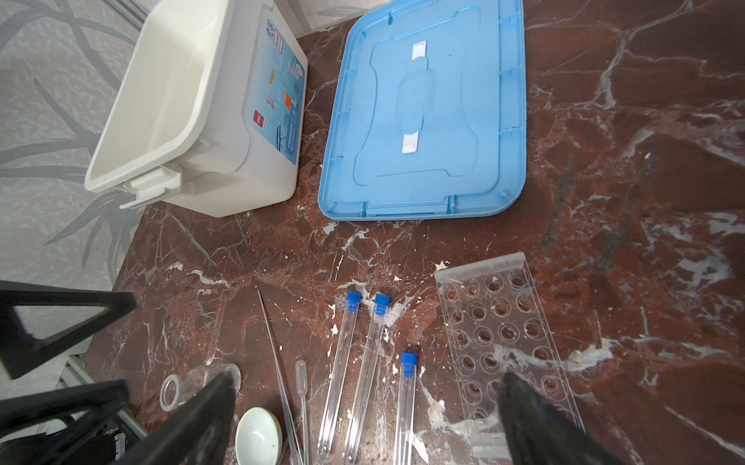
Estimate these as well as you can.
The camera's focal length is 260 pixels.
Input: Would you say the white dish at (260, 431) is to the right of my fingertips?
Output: No.
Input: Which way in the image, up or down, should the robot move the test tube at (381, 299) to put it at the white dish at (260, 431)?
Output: Down.
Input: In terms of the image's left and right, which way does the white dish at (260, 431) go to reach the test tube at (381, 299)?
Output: Right.
